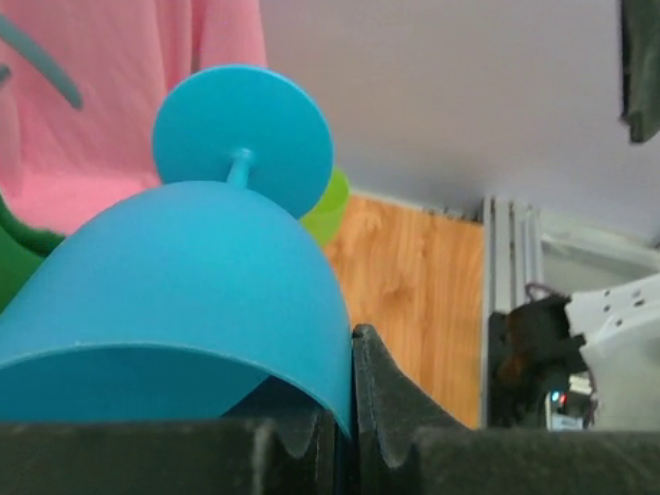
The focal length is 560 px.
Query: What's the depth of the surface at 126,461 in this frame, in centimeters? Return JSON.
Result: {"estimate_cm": 3.3}
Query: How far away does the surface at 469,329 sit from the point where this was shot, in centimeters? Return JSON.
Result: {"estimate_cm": 71.3}
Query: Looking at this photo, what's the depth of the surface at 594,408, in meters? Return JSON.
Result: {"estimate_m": 0.666}
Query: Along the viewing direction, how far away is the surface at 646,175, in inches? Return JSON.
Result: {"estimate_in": 30.9}
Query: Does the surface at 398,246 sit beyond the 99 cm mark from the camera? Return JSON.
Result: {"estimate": false}
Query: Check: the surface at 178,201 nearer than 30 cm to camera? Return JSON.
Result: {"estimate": true}
